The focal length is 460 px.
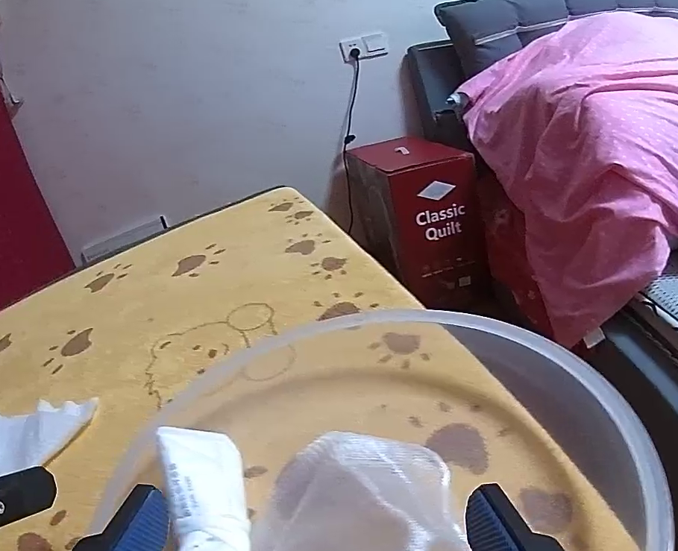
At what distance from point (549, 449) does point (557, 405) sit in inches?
0.82

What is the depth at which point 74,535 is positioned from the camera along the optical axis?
0.610 ft

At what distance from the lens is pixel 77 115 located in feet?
5.12

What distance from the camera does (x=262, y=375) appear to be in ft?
0.80

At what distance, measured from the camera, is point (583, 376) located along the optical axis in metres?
0.17

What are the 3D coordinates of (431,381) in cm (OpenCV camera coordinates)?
(4.9, 5.5, 23.7)

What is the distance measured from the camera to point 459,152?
4.459 feet

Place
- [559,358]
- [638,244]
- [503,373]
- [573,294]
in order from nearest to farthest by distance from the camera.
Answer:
[559,358], [503,373], [638,244], [573,294]

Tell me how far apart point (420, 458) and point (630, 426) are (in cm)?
8.6

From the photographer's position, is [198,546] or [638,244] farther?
[638,244]

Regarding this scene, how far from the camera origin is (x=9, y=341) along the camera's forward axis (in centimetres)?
43.2

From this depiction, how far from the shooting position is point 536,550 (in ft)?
0.24

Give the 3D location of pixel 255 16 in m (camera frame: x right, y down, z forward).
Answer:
(-0.296, -1.008, 1.541)

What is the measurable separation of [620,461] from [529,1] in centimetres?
176.7

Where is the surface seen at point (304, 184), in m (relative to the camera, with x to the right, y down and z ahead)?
(-0.133, -0.367, 1.824)

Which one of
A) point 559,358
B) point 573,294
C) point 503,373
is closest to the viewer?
point 559,358

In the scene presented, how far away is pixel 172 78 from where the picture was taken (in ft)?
5.21

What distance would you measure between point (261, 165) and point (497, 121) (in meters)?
0.93

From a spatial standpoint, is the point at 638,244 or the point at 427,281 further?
the point at 427,281

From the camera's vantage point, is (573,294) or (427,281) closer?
(573,294)

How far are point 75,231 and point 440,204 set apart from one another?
146.4 centimetres

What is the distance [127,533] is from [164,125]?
1.81 m

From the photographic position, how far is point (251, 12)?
1.53 metres
